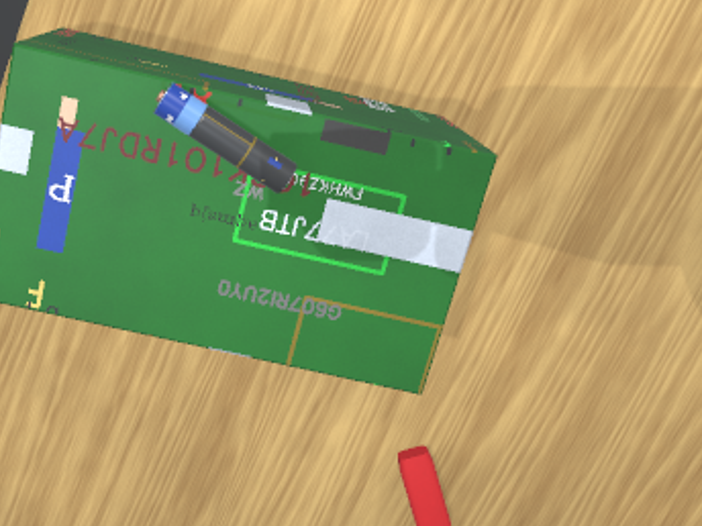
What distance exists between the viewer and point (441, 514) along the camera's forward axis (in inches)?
16.72

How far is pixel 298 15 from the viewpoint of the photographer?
36.9 centimetres

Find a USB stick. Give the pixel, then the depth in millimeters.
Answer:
(425, 500), 422 millimeters

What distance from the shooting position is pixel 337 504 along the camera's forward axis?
16.88 inches

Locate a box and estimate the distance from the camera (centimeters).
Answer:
(215, 231), 30.1 centimeters

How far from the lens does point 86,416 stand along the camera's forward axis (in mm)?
405

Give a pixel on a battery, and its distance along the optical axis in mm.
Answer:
(225, 137), 283 mm

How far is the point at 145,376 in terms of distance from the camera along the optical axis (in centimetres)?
40.3

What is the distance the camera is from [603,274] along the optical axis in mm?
411
